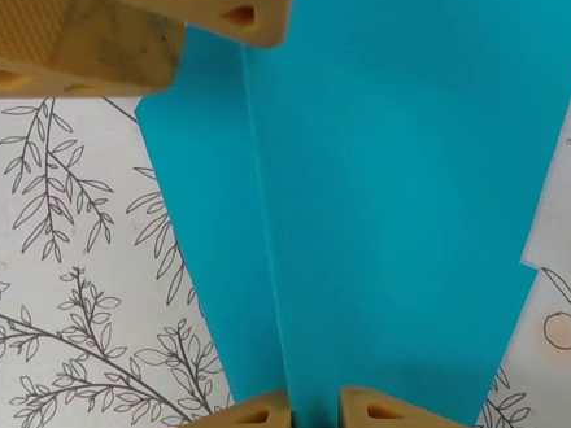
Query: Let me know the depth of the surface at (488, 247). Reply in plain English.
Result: Along the camera's viewing axis, the surface at (488, 247) is 11.1 cm out.
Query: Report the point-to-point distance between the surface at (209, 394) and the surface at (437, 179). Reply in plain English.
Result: Between the surface at (209, 394) and the surface at (437, 179), the distance is 6.9 cm.
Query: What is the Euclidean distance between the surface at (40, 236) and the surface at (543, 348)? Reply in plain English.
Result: Between the surface at (40, 236) and the surface at (543, 348), the distance is 11.5 cm.
